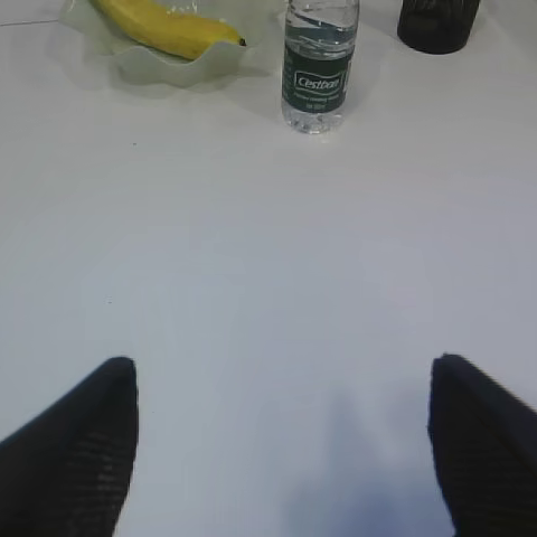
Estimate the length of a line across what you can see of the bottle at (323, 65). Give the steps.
Real size ≈ 5.5 cm
Opposite edges: (284, 64), (349, 67)
Apparent size = sqrt((349 - 284)^2 + (67 - 64)^2) = 65 px
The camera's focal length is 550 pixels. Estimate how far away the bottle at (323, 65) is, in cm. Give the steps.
Distance = focal length * real size / apparent size = 550 * 5.5 / 65 = 46.5 cm
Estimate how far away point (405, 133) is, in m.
0.518
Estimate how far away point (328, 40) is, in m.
0.443
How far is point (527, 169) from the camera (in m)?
0.491
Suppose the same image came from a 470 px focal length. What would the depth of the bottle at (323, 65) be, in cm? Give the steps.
Distance = focal length * real size / apparent size = 470 * 5.5 / 65 = 39.8 cm
